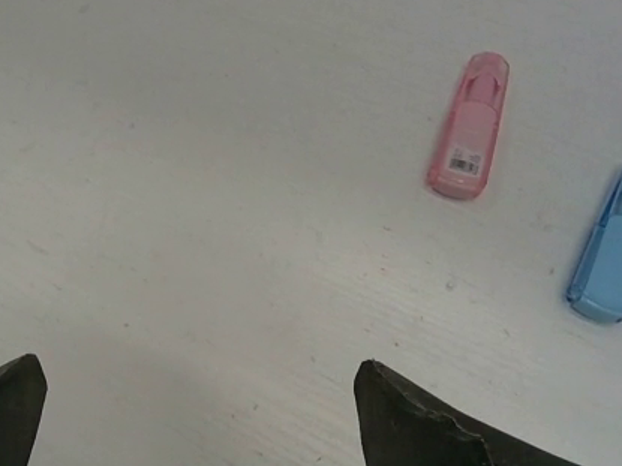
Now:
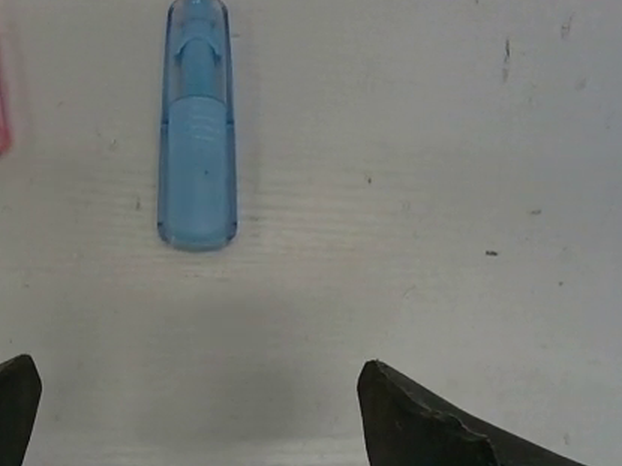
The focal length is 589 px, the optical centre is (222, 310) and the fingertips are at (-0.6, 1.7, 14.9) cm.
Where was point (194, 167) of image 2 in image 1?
[618, 258]
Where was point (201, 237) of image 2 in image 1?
[607, 305]
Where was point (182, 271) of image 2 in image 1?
[570, 328]
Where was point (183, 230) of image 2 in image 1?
[596, 294]
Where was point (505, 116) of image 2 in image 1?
out of view
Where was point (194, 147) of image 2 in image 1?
[620, 246]
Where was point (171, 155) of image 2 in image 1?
[601, 245]
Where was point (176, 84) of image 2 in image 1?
[617, 205]
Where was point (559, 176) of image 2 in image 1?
out of view
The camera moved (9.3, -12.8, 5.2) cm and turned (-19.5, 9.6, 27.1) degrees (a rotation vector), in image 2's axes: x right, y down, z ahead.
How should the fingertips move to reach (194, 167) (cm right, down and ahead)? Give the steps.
In image 1: (618, 258)
Lens distortion: small
Corrected for the turn = (618, 258) rotated by (19.5, -9.6, -27.1) degrees = (419, -106)
Disparity in y = -106 - 167 = -273 px
Pixels from centre = -106 - 310 = -416 px
Depth = (focal length × move down - pixels from centre × move ahead) / disparity = (589 × (-12.8) - (-416) × 5.2) / (-273) = (-7539.2 - (-2163.2)) / (-273) = -5376 / (-273) = 19.7 cm
Right of the camera = (x - centre x) × depth / focal length = (194 - 222) × 19.7 / 589 = -0.9 cm
Down from the camera = (y - centre y) × depth / focal length = (167 - 310) × 19.7 / 589 = -4.8 cm
Offset = (right, down, depth) - fingertips = (-0.9, -4.8, 19.7) - (-0.6, 1.7, 14.9) = (-0.3, -6.5, 4.8) cm
Would closing now pinch that exact spot? no
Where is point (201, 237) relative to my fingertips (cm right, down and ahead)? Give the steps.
In image 1: (607, 305)
Lens distortion: small
Corrected for the turn = (607, 305) rotated by (19.5, -9.6, -27.1) degrees = (423, -49)
Disparity in y = -49 - 237 = -286 px
Pixels from centre = -49 - 310 = -359 px
Depth = (focal length × move down - pixels from centre × move ahead) / disparity = (589 × (-12.8) - (-359) × 5.2) / (-286) = (-7539.2 - (-1866.8)) / (-286) = -5672.4 / (-286) = 19.8 cm
Right of the camera = (x - centre x) × depth / focal length = (201 - 222) × 19.8 / 589 = -0.7 cm
Down from the camera = (y - centre y) × depth / focal length = (237 - 310) × 19.8 / 589 = -2.5 cm
Offset = (right, down, depth) - fingertips = (-0.7, -2.5, 19.8) - (-0.6, 1.7, 14.9) = (-0.1, -4.2, 4.9) cm
Would closing now pinch that exact spot? no
